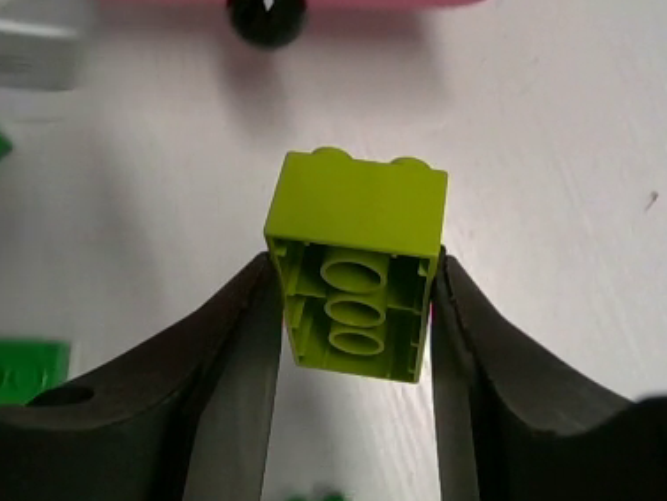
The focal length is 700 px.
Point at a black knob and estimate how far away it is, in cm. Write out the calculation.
Location: (268, 6)
Edges: (229, 9), (305, 9)
Apparent span = 305 − 229 = 76 px
True span ≈ 2.8 cm
Depth = focal length × true span / apparent span = 700 × 2.8 / 76 = 25.8 cm
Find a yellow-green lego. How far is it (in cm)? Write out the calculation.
Location: (354, 227)
Edges: (269, 252), (434, 273)
Apparent span = √((434 − 269)² + (273 − 252)²) = 166 px
True span ≈ 3.1 cm
Depth = focal length × true span / apparent span = 700 × 3.1 / 166 = 13.1 cm
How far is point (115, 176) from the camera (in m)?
0.319
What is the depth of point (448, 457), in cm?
11.2
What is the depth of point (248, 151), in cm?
32.7
